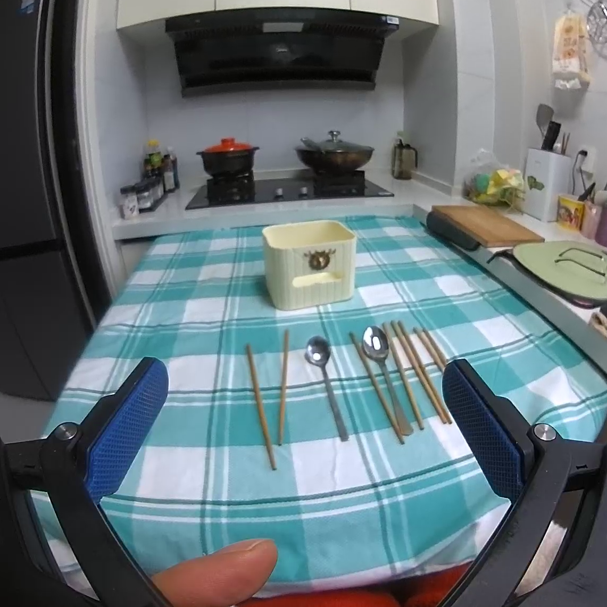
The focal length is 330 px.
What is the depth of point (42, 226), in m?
0.826
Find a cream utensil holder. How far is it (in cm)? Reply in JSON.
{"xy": [310, 259], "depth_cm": 56.2}
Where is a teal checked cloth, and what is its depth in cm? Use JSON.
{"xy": [366, 509], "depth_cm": 25.1}
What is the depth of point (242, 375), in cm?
44.1
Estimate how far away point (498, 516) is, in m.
0.214
